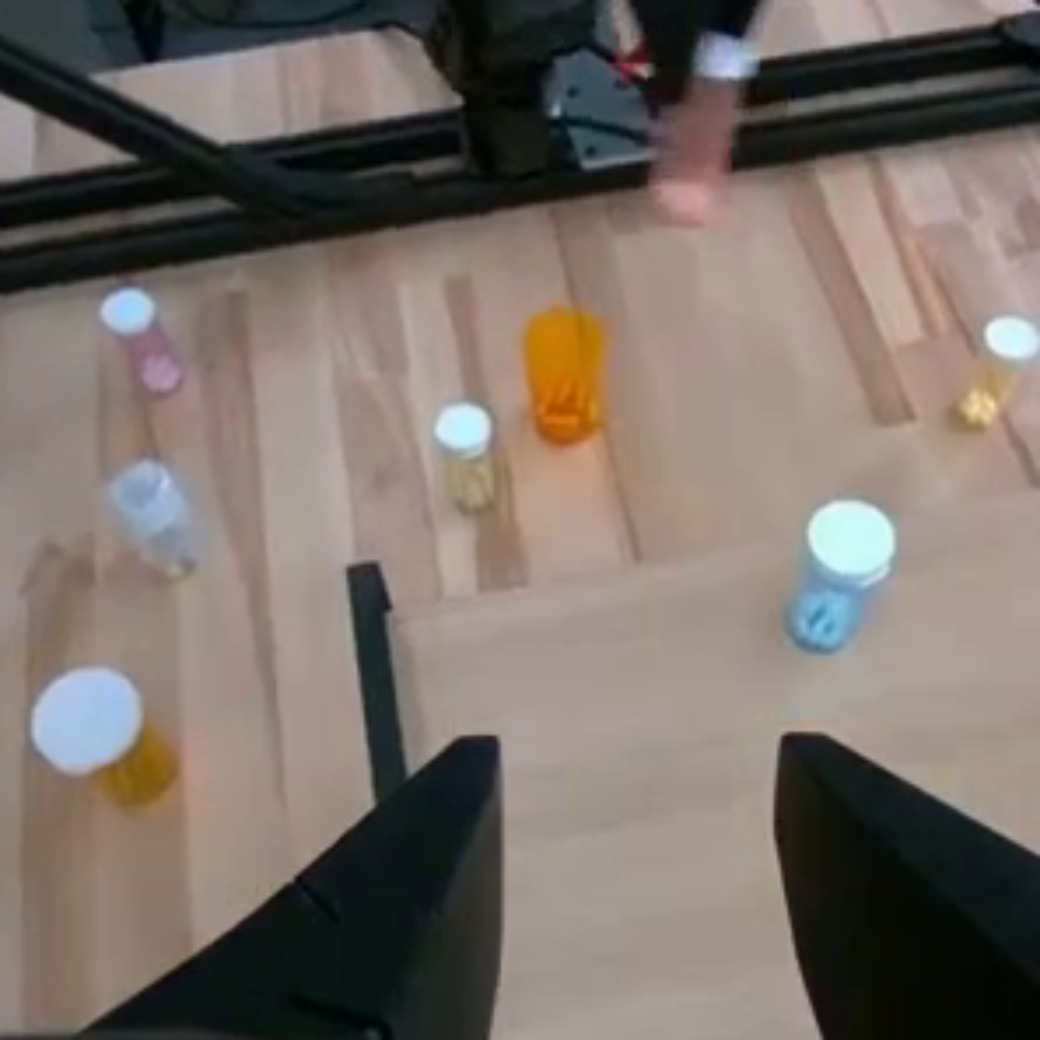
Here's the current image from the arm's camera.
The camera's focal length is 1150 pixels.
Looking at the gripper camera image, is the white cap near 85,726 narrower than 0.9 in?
No

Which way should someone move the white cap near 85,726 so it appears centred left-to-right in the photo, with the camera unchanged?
Right

